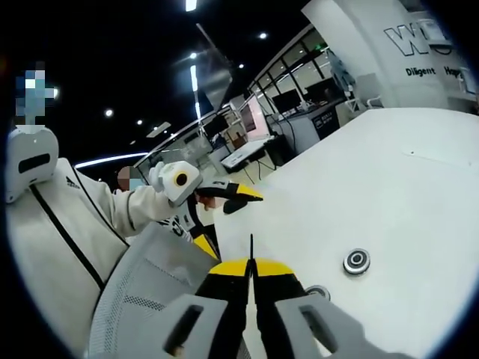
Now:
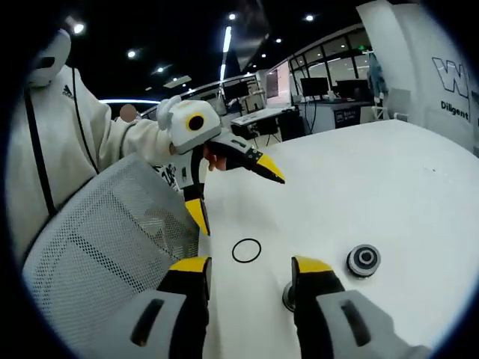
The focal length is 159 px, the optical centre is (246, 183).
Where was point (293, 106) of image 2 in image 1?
[272, 135]
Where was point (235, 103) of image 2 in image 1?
[218, 138]
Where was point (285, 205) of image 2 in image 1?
[287, 233]
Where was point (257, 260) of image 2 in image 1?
hidden
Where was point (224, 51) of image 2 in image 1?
[194, 90]
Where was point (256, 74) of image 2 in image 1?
[230, 104]
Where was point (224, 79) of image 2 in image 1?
[202, 116]
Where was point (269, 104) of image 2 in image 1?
[250, 137]
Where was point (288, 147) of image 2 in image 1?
[278, 177]
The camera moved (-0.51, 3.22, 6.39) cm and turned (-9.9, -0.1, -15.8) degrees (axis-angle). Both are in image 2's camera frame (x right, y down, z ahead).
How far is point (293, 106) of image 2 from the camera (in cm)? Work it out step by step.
Same point in image 1: (272, 135)
Lens distortion: too large to triangulate
Depth: about 62.9 cm
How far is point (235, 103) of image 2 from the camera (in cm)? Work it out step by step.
Same point in image 1: (218, 138)
Lens distortion: too large to triangulate
Depth: about 375.2 cm
